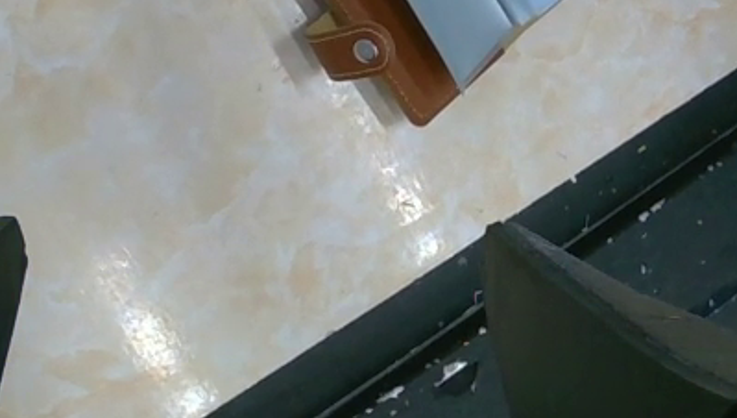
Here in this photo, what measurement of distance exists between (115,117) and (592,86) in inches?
8.79

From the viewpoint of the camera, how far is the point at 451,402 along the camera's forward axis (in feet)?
1.238

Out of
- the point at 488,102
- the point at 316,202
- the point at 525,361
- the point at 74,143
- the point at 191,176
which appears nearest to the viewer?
the point at 525,361

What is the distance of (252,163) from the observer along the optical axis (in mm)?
330

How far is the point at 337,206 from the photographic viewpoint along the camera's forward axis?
347 mm

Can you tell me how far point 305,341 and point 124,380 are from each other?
7.8cm

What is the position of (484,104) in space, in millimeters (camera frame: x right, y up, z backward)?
(51, 48, -371)

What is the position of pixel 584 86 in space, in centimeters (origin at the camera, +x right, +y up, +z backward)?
(10.0, 5.9, -39.1)

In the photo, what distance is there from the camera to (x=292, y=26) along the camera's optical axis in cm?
33.1

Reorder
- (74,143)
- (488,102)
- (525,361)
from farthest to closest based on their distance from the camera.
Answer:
(488,102) > (74,143) > (525,361)

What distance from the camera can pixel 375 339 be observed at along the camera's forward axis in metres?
0.366

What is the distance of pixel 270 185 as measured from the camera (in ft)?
1.096

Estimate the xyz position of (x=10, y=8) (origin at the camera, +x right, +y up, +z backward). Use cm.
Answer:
(-13.7, 7.6, -28.4)

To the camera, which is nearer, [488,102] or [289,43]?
[289,43]

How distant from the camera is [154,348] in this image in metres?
0.322

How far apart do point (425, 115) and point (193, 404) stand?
0.154 meters

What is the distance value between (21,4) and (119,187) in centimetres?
8.1

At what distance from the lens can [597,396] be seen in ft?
0.349

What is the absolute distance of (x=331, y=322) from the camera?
35.2 centimetres

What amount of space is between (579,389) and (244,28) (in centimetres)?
24.5

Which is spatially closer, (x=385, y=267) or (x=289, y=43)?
(x=289, y=43)

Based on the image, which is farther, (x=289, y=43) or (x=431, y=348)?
(x=431, y=348)

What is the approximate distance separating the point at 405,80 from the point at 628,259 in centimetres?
15.3
